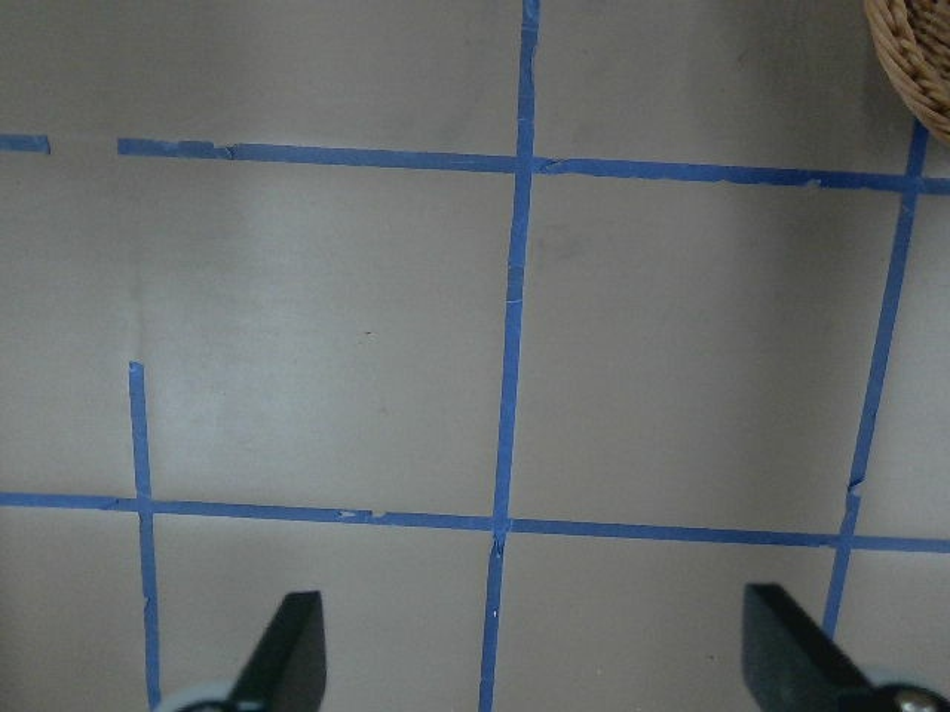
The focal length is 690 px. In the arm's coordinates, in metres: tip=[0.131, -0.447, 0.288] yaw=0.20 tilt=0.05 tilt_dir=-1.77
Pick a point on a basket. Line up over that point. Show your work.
Basket: pixel (909, 28)
Where the gripper would land: (505, 374)
Gap right in the image ≈ 0.198 m
Gap up in the image ≈ 0.182 m
Image right, in the arm's axes = (cos(yaw), sin(yaw)) = (cos(0.20), sin(0.20)) = (0.980, 0.199)
Image up, in the arm's axes = (-sin(yaw), cos(yaw)) = (-0.199, 0.980)
Move = gap right · image right + gap up · image up = 0.198 · (0.980, 0.199) + 0.182 · (-0.199, 0.980) = (0.158, 0.218) m
Goal = tip + move = (0.131, -0.447) + (0.158, 0.218) = (0.289, -0.229) m
Distance to move = √(0.158² + 0.218²) = 0.269 m
Already lined up (within 0.02 m)? 0.269 ≥ 0.02, so no
